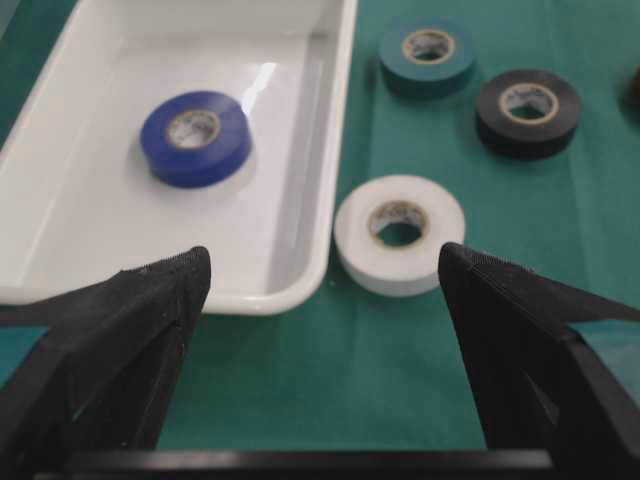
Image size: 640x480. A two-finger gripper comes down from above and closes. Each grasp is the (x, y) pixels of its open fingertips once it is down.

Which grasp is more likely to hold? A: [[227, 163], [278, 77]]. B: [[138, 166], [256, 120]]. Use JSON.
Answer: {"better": "B", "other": "finger_hits_object"}

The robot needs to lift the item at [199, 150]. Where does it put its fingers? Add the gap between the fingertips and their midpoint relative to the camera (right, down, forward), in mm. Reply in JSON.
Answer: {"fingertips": [[137, 168], [259, 124]], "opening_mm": 90, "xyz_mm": [-79, -63, 446]}

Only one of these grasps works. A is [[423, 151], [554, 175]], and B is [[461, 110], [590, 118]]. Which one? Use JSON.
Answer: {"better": "B", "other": "slips"}

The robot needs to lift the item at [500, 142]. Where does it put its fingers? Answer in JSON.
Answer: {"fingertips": [[459, 107], [594, 129]]}

